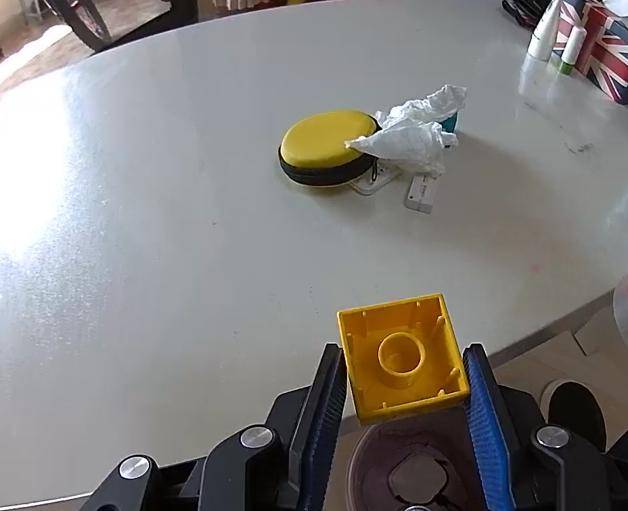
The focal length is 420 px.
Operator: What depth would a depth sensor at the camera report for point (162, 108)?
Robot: 389 millimetres.
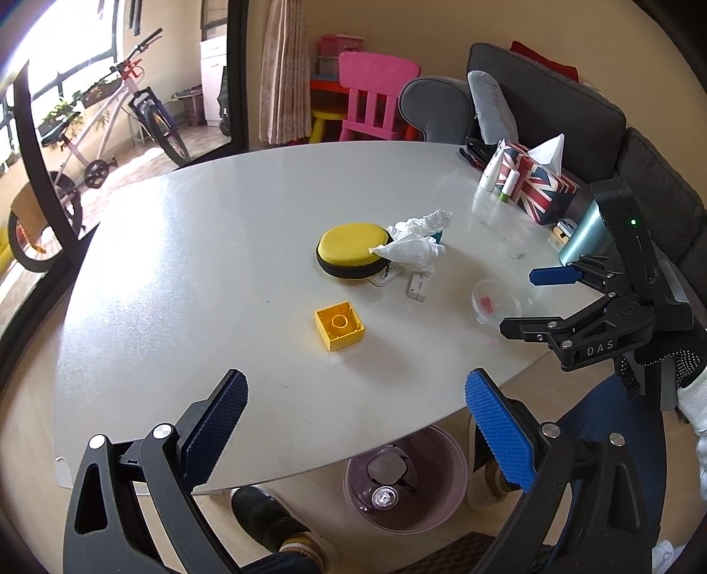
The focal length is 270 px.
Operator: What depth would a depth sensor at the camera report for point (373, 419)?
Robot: 199 millimetres.
